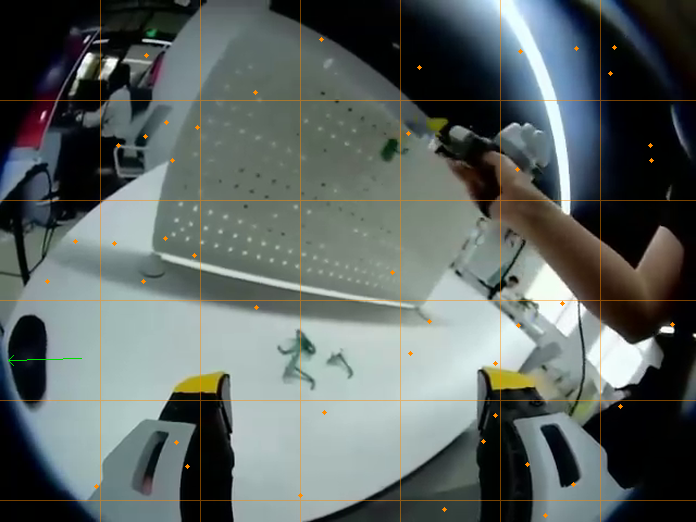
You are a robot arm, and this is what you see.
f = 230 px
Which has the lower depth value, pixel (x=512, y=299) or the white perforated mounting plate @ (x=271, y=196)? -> white perforated mounting plate @ (x=271, y=196)
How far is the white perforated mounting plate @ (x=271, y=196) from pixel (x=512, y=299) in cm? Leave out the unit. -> 376.1
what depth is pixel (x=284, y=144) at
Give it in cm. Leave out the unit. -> 29.4
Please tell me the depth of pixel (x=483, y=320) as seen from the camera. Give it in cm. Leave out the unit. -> 104.0
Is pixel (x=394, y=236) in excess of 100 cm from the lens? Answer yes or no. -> No
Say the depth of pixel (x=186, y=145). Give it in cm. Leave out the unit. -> 22.5
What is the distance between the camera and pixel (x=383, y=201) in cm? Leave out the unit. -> 42.8
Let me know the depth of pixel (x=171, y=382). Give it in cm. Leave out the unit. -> 15.8
